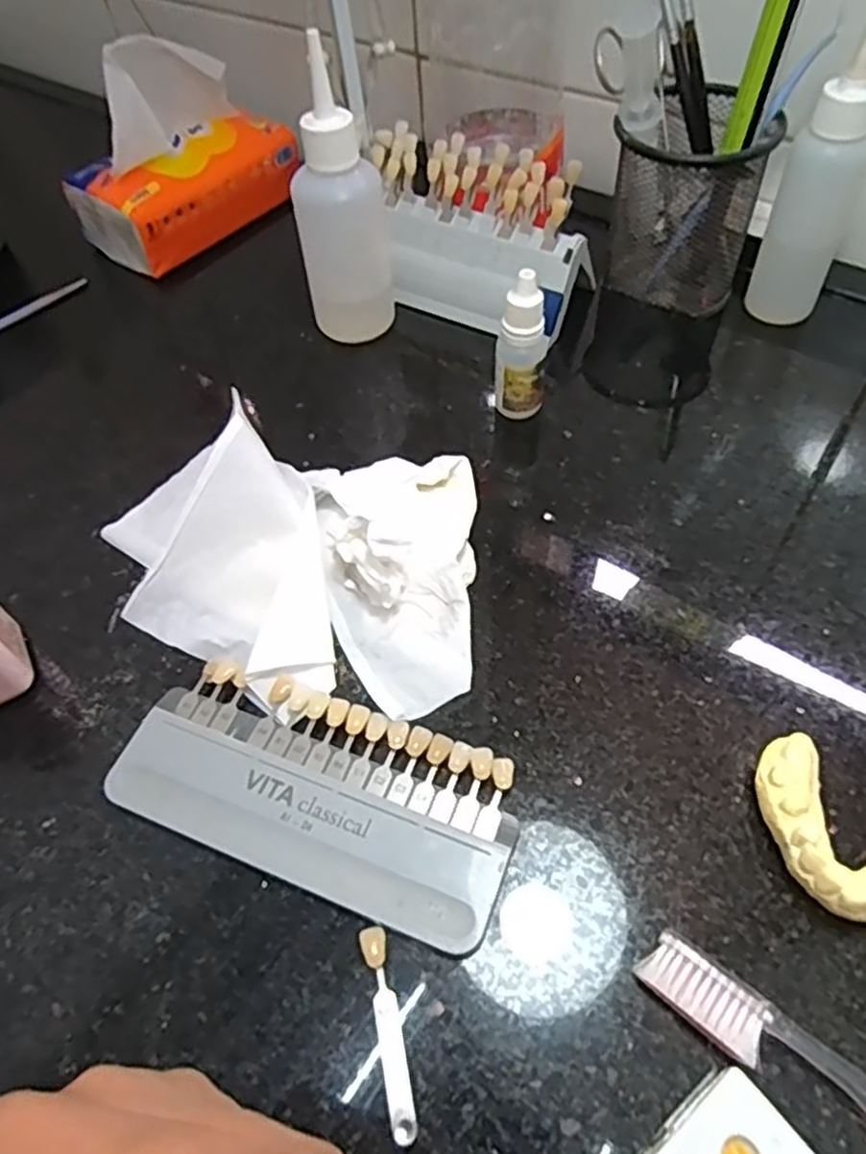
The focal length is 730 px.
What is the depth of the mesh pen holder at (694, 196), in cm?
43.3
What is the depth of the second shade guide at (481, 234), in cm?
41.6
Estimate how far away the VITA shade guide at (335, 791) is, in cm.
26.7
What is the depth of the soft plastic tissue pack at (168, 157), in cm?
59.1
